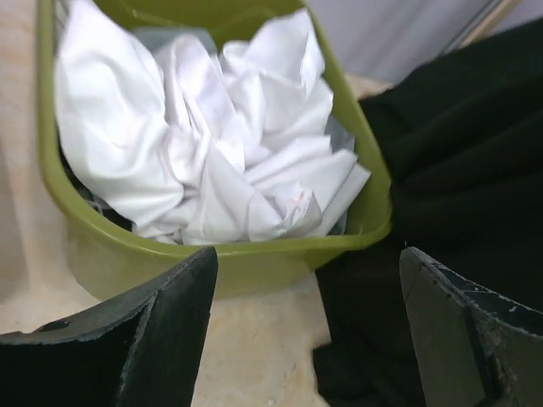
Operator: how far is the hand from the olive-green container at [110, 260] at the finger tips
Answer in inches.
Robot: 6
